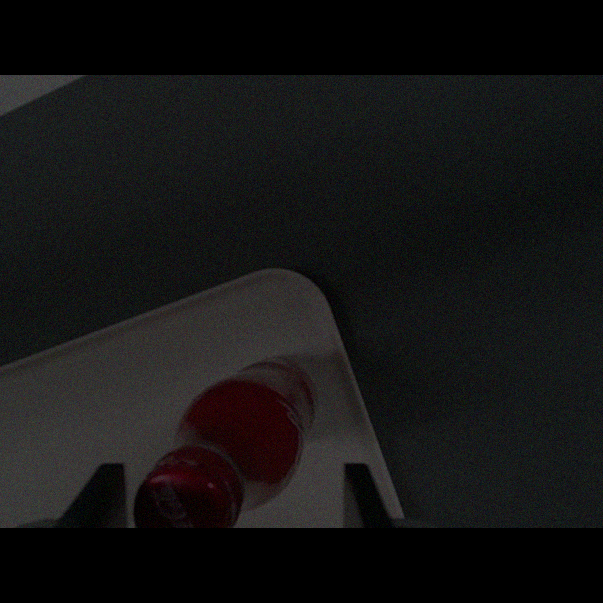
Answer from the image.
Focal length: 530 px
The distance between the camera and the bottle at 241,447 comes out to 0.17 metres.
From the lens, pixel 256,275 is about 0.31 metres away.
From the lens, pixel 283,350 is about 0.31 metres away.
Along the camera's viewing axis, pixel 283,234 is 0.32 metres out.
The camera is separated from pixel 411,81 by 0.31 metres.
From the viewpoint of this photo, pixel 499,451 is 0.31 metres away.
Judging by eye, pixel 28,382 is 0.32 metres from the camera.
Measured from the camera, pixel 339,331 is 0.31 metres away.
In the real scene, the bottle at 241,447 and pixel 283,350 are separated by 0.15 metres, point to point.
